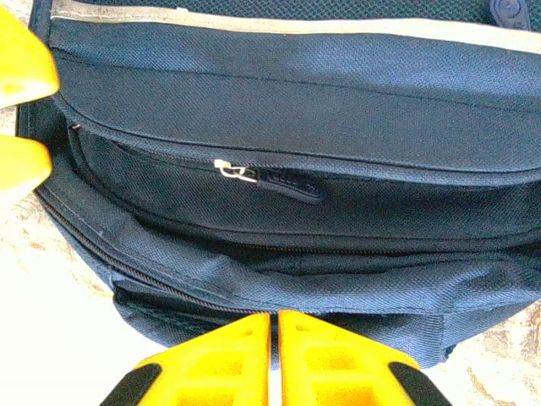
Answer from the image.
what is distance between the surface at (x=107, y=237) and the surface at (x=355, y=255)
Tell me briefly.
Approximately 9.6 centimeters.

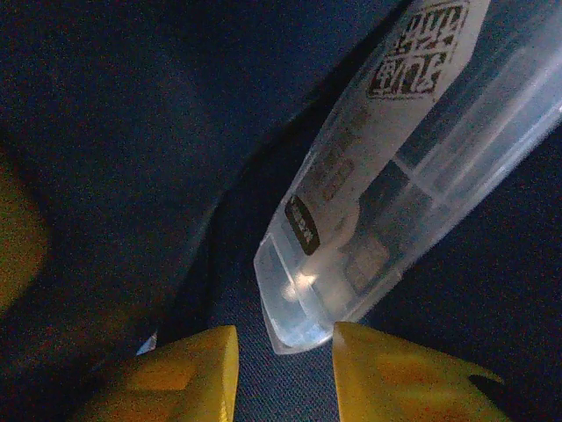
what is distance between the surface at (x=359, y=367) and the surface at (x=157, y=381)
Tell me briefly.
Approximately 4.2 centimeters.

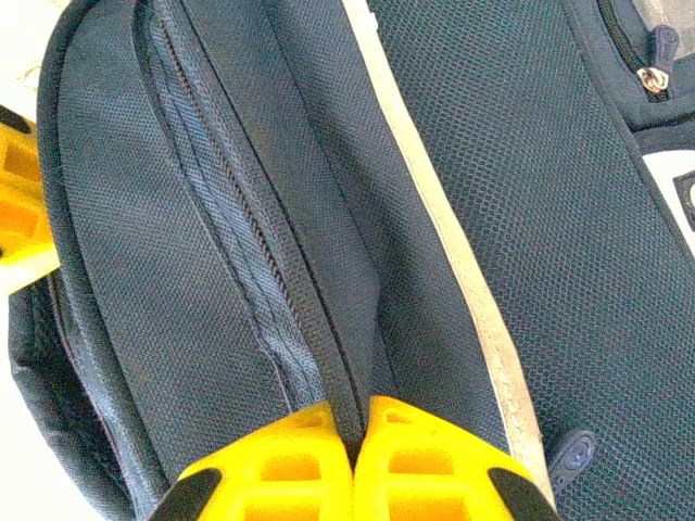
what is distance between the surface at (x=328, y=413) and the surface at (x=390, y=337)
Tell me briefly.
Approximately 4.2 centimeters.

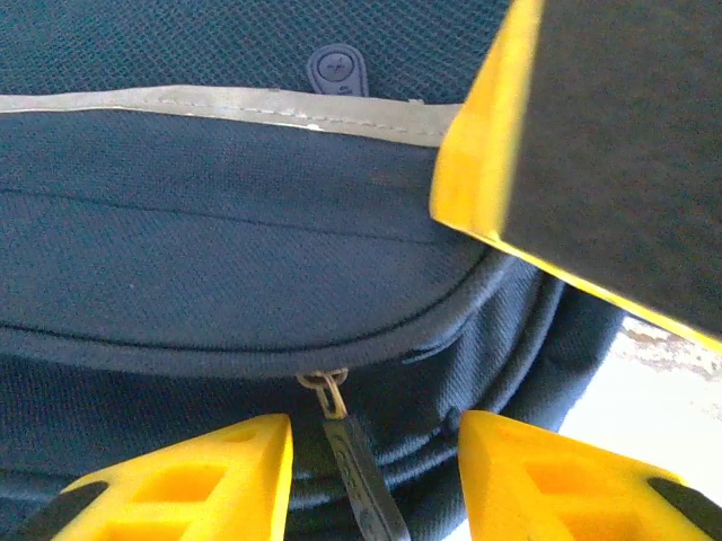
what is distance between the surface at (x=477, y=431) and the surface at (x=432, y=437)
Tell me briefly.
Approximately 2.8 centimeters.

